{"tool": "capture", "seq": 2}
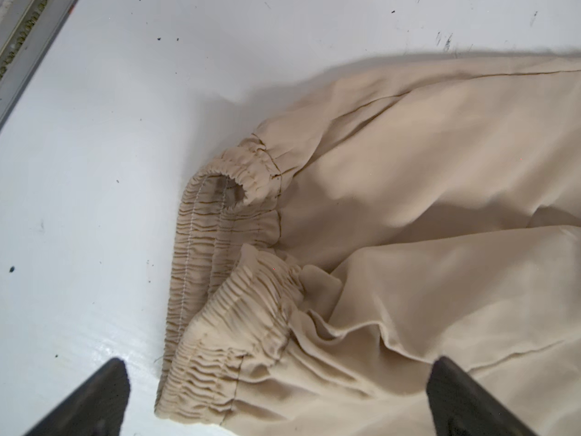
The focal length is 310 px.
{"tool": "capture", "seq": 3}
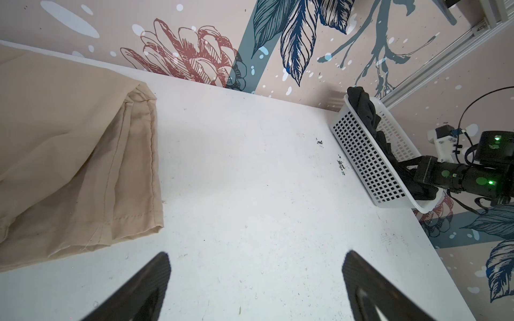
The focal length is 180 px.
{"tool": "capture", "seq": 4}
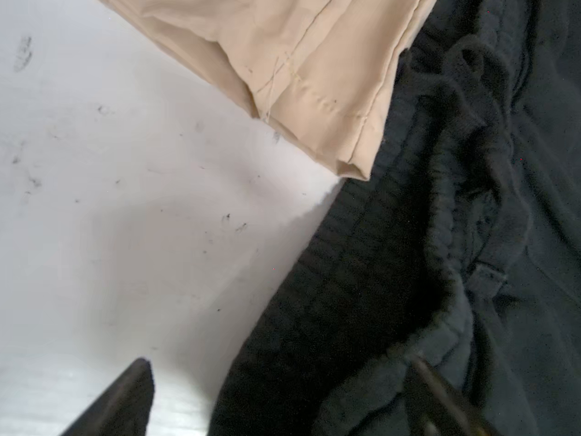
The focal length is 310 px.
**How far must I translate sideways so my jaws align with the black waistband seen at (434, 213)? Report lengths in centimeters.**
7.5 cm right, roughly.

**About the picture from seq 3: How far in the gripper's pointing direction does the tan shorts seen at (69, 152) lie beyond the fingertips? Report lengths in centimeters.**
Roughly 13.1 cm.

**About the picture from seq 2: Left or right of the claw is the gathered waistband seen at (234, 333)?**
I'm going with left.

